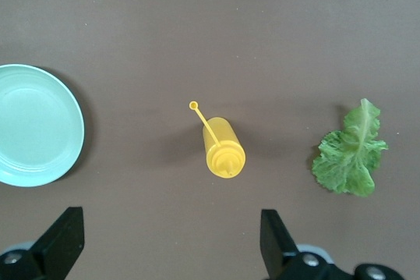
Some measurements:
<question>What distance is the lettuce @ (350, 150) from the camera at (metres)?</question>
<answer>0.491 m.</answer>
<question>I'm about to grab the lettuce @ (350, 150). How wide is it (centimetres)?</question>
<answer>10.2 cm.</answer>
